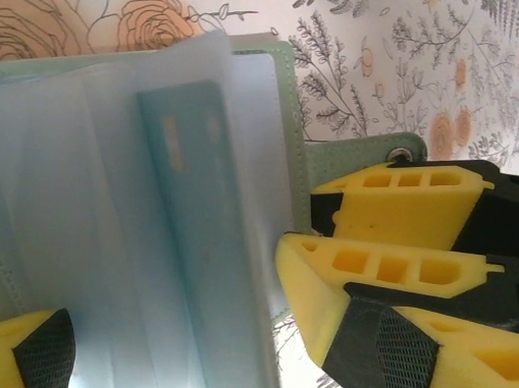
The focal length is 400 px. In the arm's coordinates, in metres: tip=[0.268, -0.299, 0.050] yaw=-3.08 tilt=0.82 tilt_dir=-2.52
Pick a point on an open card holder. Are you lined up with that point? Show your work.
Open card holder: at (293, 130)
Going straight down, the gripper lands at: (154, 295)
Error right in the picture: about 0.061 m
Error up in the picture: about 0.050 m
Picture right, in the arm's axes = (cos(yaw), sin(yaw)) = (cos(-3.08), sin(-3.08)) = (-0.998, -0.062)
Picture up, in the arm's axes = (-sin(yaw), cos(yaw)) = (0.062, -0.998)
Move = error right * picture right + error up * picture up = 0.061 * (-0.998, -0.062) + 0.050 * (0.062, -0.998) = (-0.058, -0.054) m
New position = tip + move = (0.268, -0.299) + (-0.058, -0.054) = (0.210, -0.353) m
Distance to move = sqrt((-0.058)^2 + (-0.054)^2) = 0.079 m
Lined up (within 0.02 m)? 0.079 >= 0.02, so no
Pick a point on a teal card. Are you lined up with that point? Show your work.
Teal card: at (194, 242)
Going straight down, the gripper lands at: (154, 295)
Error right in the picture: about 0.010 m
Error up in the picture: about 0.015 m
Picture right, in the arm's axes = (cos(yaw), sin(yaw)) = (cos(-3.08), sin(-3.08)) = (-0.998, -0.062)
Picture up, in the arm's axes = (-sin(yaw), cos(yaw)) = (0.062, -0.998)
Move = error right * picture right + error up * picture up = 0.010 * (-0.998, -0.062) + 0.015 * (0.062, -0.998) = (-0.009, -0.016) m
New position = tip + move = (0.268, -0.299) + (-0.009, -0.016) = (0.259, -0.315) m
Distance to move = sqrt((-0.009)^2 + (-0.016)^2) = 0.018 m
Lined up (within 0.02 m)? 0.018 < 0.02, so yes
